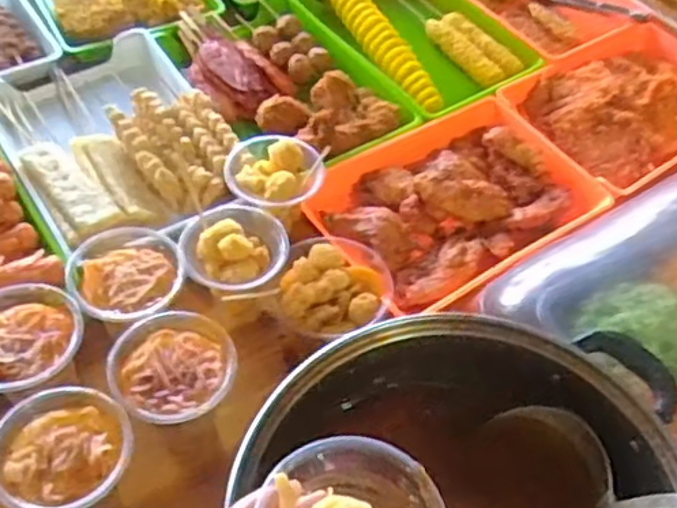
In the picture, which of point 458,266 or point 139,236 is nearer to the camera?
point 139,236

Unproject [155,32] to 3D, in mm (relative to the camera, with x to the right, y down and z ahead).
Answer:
(-234, -286, 992)

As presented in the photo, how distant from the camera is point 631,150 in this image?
904mm

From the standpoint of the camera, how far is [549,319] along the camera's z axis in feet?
2.38

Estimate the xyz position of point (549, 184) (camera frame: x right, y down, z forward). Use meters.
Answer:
(0.247, -0.081, 0.878)

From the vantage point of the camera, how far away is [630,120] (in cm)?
94.0

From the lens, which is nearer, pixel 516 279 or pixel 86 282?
pixel 86 282

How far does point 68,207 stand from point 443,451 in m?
0.44

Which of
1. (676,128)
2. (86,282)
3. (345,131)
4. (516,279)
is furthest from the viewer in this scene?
(676,128)

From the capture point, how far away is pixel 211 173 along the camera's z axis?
80.8 centimetres

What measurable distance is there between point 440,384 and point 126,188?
416 mm

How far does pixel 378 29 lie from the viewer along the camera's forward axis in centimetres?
100.6

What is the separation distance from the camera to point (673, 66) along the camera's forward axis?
1055mm

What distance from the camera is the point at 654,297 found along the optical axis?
0.71 meters

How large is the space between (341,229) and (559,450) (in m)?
0.36

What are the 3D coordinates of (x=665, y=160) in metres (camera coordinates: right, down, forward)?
(0.400, -0.115, 0.912)

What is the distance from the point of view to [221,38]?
97.0 centimetres

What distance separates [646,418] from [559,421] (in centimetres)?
8.1

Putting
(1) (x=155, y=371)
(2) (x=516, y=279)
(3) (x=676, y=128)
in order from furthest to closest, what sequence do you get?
1. (3) (x=676, y=128)
2. (2) (x=516, y=279)
3. (1) (x=155, y=371)

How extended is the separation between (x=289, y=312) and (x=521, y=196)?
328 mm

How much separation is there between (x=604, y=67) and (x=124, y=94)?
59.5 centimetres

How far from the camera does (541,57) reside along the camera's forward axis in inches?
39.69

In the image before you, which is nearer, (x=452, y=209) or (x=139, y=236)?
(x=139, y=236)
